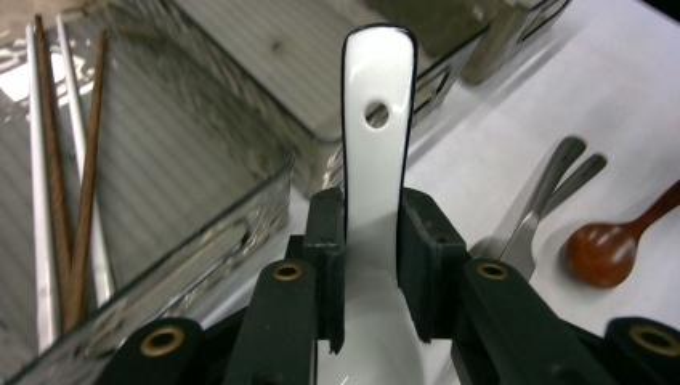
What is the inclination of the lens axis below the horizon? 63°
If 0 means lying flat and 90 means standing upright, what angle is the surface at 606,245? 5°
